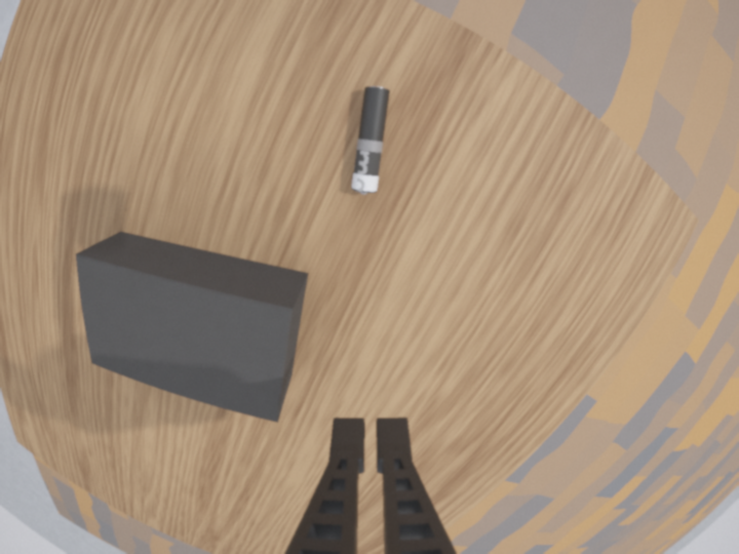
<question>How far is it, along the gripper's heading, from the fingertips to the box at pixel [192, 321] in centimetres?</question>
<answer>Ignoring sideways offset, the box at pixel [192, 321] is ahead of the fingertips along the tool axis by 3.1 centimetres.</answer>
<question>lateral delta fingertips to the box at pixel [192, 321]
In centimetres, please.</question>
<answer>The TCP must translate sideways to align with the box at pixel [192, 321], by 7.3 centimetres left.</answer>
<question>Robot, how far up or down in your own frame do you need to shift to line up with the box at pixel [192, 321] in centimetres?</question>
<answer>In the eye-in-hand camera, the up/down gap between the gripper's aim and the box at pixel [192, 321] is 2.1 centimetres up.</answer>
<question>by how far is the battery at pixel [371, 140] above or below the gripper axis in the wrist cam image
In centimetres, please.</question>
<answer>According to the wrist camera, the battery at pixel [371, 140] sits relative to the claw's center line at 8.8 centimetres up.</answer>
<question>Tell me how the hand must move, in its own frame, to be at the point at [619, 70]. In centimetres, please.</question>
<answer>Using the gripper's own axes, the move from the fingertips to the point at [619, 70] is 12.3 centimetres right, 13.5 centimetres up and 7.2 centimetres forward.</answer>
